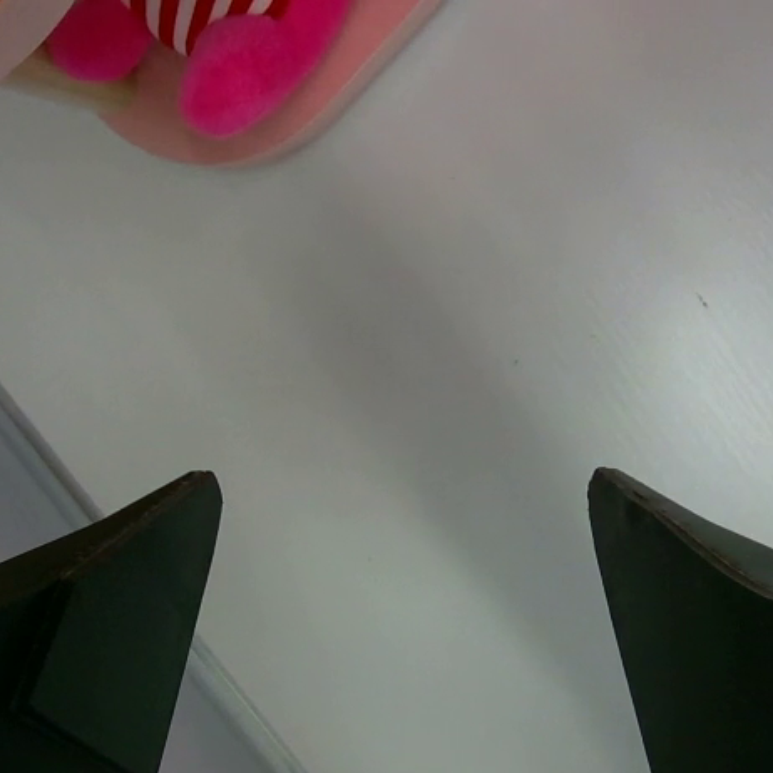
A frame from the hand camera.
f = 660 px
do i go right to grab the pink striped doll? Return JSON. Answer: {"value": false}
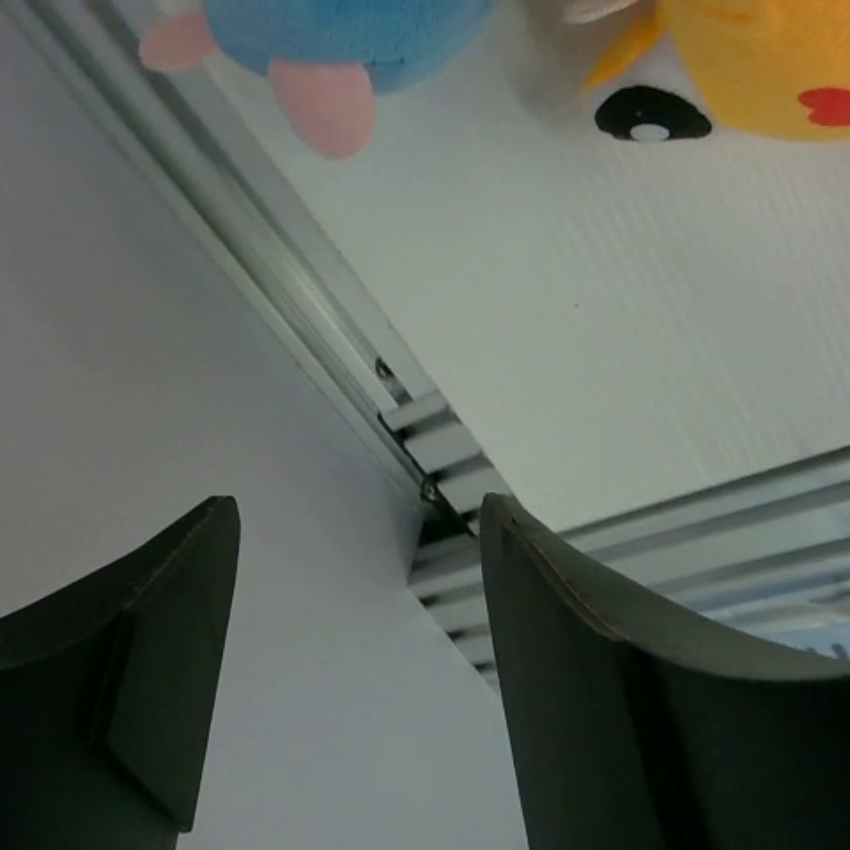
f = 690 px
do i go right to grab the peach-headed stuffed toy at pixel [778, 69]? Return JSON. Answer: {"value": true}
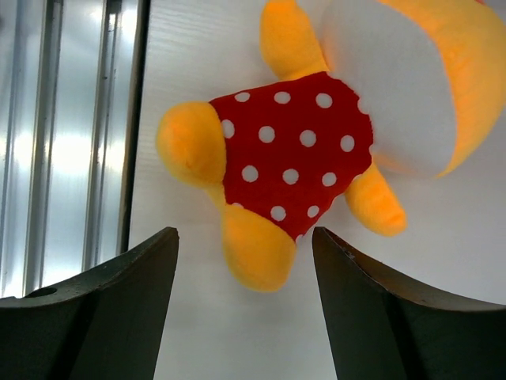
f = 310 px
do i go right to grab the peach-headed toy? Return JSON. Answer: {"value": true}
